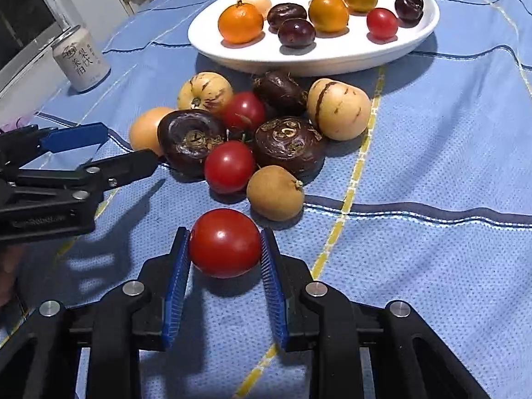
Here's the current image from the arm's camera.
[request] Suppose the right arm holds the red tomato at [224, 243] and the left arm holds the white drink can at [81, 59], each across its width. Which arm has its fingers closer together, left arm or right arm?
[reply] Right arm.
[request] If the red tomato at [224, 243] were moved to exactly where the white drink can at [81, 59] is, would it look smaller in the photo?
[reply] Yes.
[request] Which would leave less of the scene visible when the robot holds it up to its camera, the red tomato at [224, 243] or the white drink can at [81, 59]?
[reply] The white drink can.
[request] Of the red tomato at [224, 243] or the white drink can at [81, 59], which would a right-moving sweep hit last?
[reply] The red tomato.
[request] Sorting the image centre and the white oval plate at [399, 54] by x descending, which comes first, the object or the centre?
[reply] The object.
